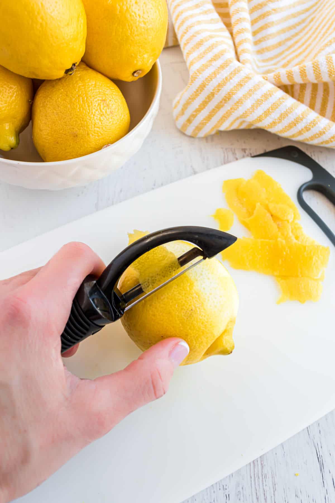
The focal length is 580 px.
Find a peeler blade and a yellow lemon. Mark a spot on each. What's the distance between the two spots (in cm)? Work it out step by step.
Peeler blade: at (163, 284), depth ≈ 34.2 cm
Yellow lemon: at (182, 303), depth ≈ 34.6 cm
Gap in the image plane ≈ 1.5 cm
Depth gap = 34.6 − 34.2 = 0.4 cm
Straight-line distance = √(gap in the image plane² + depth gap²) = √(1.5² + 0.4²) = 1.6 cm
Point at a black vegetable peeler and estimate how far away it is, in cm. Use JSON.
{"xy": [106, 290], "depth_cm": 33.1}
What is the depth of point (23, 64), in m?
0.347
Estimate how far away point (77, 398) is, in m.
0.310
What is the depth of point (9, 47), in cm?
33.7
